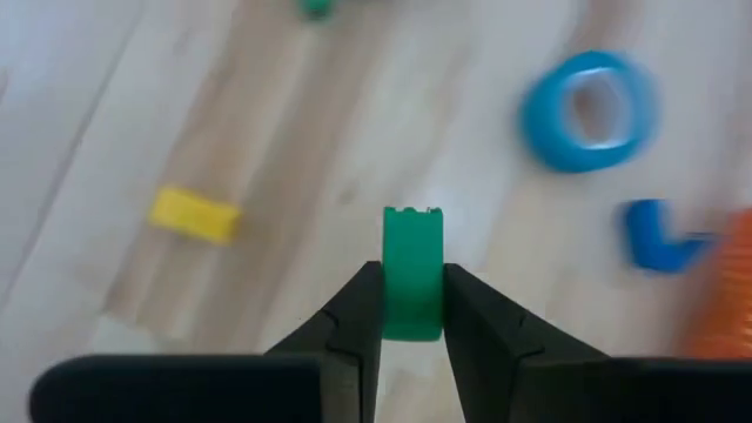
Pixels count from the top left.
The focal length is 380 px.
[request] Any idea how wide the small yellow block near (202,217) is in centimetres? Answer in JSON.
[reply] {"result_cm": 1.9}
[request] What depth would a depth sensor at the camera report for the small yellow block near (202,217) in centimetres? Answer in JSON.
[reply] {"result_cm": 18.4}
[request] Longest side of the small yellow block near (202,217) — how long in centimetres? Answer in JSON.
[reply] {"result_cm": 3.7}
